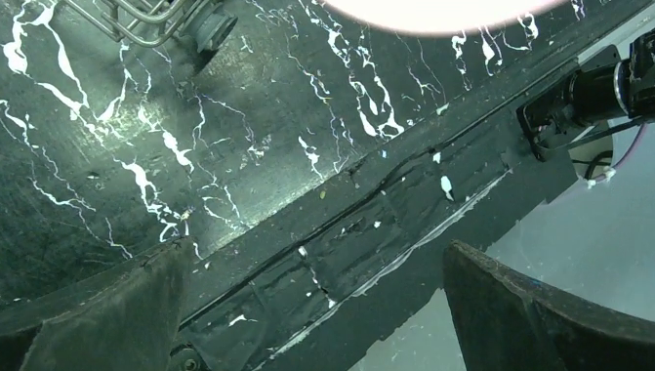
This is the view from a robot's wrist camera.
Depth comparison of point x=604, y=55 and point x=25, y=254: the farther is point x=604, y=55.
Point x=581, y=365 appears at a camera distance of 7.0 cm.
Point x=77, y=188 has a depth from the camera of 29.1 cm.
